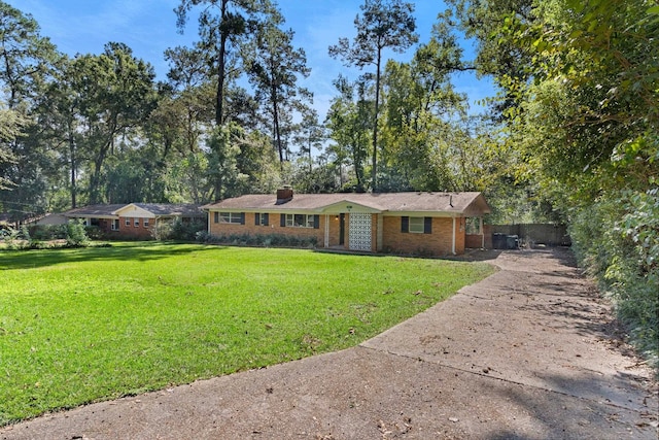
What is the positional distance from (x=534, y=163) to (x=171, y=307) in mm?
8263

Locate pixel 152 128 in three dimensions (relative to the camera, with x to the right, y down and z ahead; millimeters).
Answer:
(-18758, -9735, 38562)

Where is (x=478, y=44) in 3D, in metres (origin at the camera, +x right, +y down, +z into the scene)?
(8.75, -10.30, 21.36)

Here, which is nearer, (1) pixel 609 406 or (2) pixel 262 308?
(1) pixel 609 406

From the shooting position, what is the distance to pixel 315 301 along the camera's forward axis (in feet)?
26.2

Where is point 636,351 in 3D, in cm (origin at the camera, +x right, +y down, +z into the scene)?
(427, 183, 504)

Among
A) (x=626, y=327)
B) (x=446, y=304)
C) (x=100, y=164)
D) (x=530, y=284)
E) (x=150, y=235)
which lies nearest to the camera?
(x=626, y=327)

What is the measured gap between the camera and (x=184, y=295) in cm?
877

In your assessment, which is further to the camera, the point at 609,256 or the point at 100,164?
the point at 100,164

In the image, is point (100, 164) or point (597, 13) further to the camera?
point (100, 164)

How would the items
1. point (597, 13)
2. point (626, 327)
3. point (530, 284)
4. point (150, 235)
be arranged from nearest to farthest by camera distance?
point (597, 13) < point (626, 327) < point (530, 284) < point (150, 235)

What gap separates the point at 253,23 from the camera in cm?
2988

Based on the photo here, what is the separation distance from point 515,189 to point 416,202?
37.6 feet

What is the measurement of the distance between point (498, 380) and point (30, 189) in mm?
47402

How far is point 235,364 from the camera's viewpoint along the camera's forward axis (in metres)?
4.75

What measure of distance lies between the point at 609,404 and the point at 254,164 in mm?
31948

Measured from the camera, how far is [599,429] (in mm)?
3242

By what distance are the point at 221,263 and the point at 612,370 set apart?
12.9 m

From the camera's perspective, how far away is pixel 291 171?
38.7 meters

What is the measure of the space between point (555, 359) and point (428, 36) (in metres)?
28.9

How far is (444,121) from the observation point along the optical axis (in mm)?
29531

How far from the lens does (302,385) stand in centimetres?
416

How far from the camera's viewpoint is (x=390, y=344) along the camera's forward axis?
5.50m
